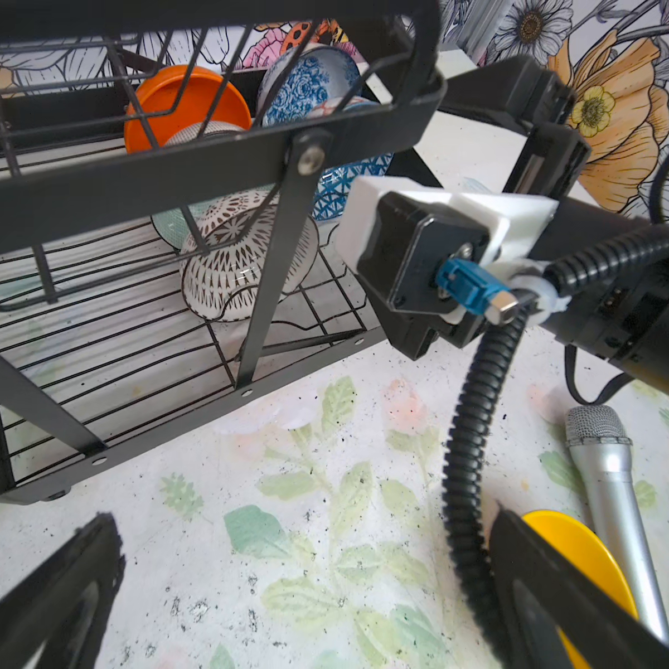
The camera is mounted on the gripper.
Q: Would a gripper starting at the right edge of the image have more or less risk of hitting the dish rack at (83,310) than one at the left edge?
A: Less.
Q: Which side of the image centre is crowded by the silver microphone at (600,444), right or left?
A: Right.
